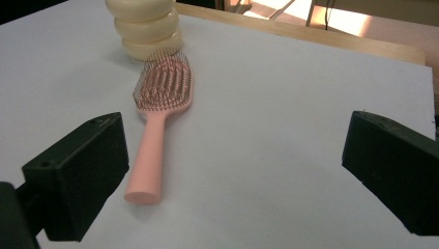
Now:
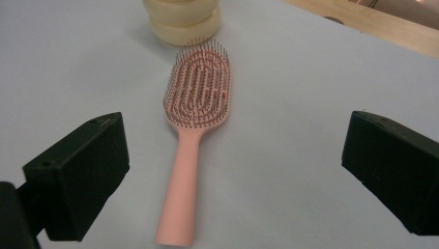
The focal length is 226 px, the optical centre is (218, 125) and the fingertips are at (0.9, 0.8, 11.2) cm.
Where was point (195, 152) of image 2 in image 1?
[161, 128]
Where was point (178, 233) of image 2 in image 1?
[146, 184]
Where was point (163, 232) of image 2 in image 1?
[132, 185]
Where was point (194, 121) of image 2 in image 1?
[160, 107]
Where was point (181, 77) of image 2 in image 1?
[149, 79]
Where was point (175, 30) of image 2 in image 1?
[143, 47]
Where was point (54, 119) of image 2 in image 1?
[35, 125]
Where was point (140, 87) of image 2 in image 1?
[113, 92]
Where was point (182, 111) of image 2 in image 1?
[150, 101]
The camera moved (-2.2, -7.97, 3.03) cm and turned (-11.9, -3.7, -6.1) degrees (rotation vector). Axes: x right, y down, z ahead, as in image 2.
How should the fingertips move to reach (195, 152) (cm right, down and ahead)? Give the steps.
Match in image 1: (161, 128)
Lens distortion: small
Corrected for the turn = (161, 128) rotated by (11.9, 3.7, 6.1) degrees = (178, 75)
Parallax in y = 75 - 152 = -77 px
Pixels from centre = 75 - 125 = -50 px
Depth = (focal length * move down - pixels from centre * move ahead) / parallax = (226 * (-7.97) - (-50) * 3.03) / (-77) = (-1801.22 - (-151.5)) / (-77) = -1649.72 / (-77) = 21.4 cm
Right of the camera = (x - centre x) * depth / focal length = (195 - 218) * 21.4 / 226 = -2.2 cm
Down from the camera = (y - centre y) * depth / focal length = (152 - 125) * 21.4 / 226 = 2.6 cm
From the fingertips = (right, down, depth) - fingertips = (-2.2, 2.6, 21.4) - (0.9, 0.8, 11.2) = (-3.1, 1.8, 10.2) cm
Would closing now pinch that exact spot? no
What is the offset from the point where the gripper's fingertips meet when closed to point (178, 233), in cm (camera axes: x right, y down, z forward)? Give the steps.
Match in image 1: (146, 184)
Lens distortion: small
Corrected for the turn = (146, 184) rotated by (11.9, 3.7, 6.1) degrees = (160, 128)
Parallax in y = 128 - 233 = -105 px
Pixels from centre = 128 - 125 = 3 px
Depth = (focal length * move down - pixels from centre * move ahead) / parallax = (226 * (-7.97) - 3 * 3.03) / (-105) = (-1801.22 - 9.09) / (-105) = -1810.31 / (-105) = 17.2 cm
Right of the camera = (x - centre x) * depth / focal length = (178 - 218) * 17.2 / 226 = -3.0 cm
Down from the camera = (y - centre y) * depth / focal length = (233 - 125) * 17.2 / 226 = 8.2 cm
From the fingertips = (right, down, depth) - fingertips = (-3.0, 8.2, 17.2) - (0.9, 0.8, 11.2) = (-3.9, 7.4, 6.0) cm
Would closing now pinch that exact spot? no
